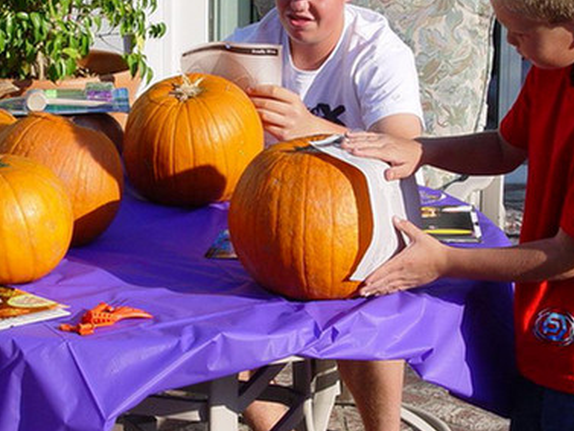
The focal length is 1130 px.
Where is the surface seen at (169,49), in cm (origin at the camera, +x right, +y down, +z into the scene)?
(-58, -83, 561)

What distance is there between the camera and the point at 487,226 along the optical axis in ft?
8.04

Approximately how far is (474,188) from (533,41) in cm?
166

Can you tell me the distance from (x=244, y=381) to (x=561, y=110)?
4.21ft

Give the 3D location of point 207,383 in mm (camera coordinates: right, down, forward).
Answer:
(-153, 323, 2200)

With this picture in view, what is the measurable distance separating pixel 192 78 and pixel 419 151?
1.77 feet

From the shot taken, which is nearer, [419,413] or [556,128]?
[556,128]

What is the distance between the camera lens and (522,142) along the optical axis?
249cm

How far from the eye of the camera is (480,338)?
216cm

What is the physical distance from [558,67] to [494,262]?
40 cm

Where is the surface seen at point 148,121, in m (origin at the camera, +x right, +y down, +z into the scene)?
(-0.30, -0.20, 2.44)

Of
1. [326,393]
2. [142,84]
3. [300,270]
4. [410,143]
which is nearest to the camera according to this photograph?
[300,270]

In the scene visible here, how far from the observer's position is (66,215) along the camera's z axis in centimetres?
207

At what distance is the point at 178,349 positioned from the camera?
5.82 feet

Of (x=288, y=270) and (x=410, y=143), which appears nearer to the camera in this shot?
(x=288, y=270)

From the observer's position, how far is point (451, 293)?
210cm

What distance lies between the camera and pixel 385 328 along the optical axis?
6.29 ft

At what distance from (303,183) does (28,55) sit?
281 centimetres

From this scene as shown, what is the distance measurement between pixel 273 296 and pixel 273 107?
0.69 metres

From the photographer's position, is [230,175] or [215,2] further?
[215,2]

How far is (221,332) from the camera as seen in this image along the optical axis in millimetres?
1802

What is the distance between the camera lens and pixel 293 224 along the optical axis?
191 cm

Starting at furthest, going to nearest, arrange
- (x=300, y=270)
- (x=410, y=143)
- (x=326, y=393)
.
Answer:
(x=326, y=393)
(x=410, y=143)
(x=300, y=270)
